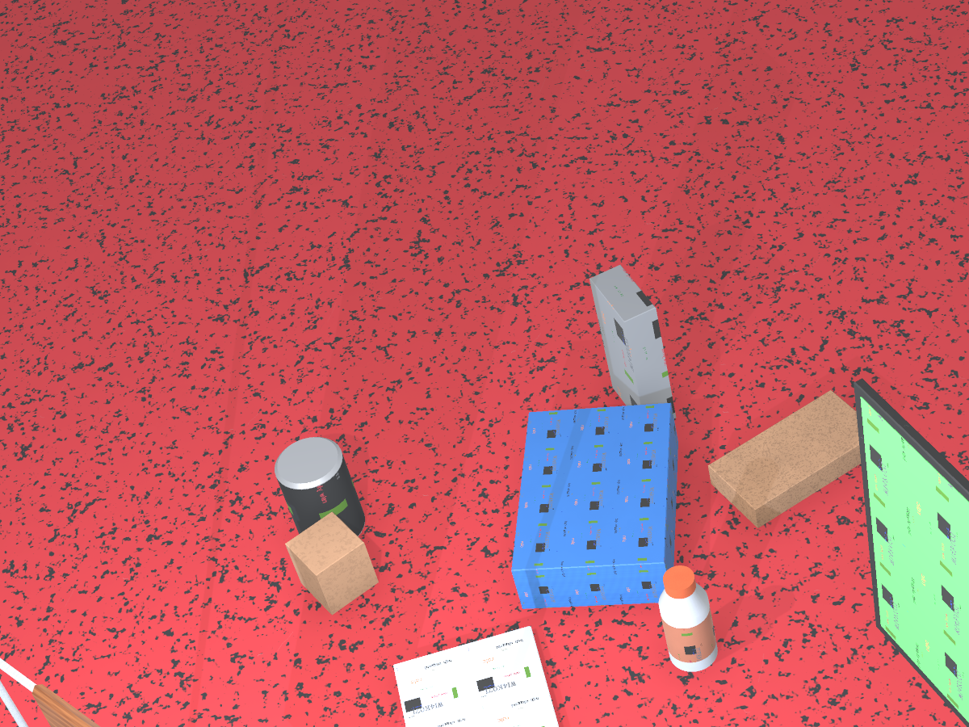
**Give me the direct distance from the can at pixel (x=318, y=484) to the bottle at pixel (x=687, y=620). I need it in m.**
About 0.43 meters.

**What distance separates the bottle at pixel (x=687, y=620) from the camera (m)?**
About 1.84 meters.

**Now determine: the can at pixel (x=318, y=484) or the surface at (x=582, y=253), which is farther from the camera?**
The surface at (x=582, y=253).

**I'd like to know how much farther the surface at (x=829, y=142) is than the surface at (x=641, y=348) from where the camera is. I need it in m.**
About 0.37 meters.

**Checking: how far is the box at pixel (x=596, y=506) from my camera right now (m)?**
About 1.99 meters.

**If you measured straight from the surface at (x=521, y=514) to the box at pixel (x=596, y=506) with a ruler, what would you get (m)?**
About 0.08 meters.

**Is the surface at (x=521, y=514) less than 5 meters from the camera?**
Yep.

